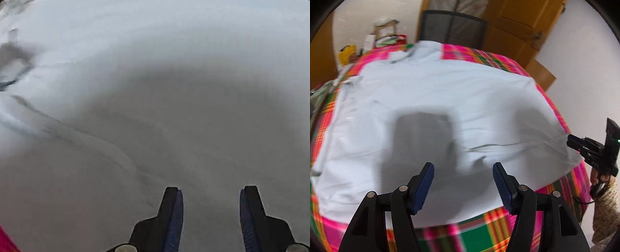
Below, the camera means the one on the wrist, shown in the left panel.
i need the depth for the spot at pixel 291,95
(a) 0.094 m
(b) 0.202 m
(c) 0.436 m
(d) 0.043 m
(b) 0.202 m
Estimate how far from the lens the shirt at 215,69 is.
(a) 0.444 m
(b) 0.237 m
(b) 0.237 m
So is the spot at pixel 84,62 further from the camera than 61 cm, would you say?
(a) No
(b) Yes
(a) No
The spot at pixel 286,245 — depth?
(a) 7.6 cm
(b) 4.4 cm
(a) 7.6 cm
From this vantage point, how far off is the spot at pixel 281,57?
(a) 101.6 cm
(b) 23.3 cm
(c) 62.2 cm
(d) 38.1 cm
(b) 23.3 cm
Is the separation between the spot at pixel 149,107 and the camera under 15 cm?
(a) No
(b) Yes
(a) No
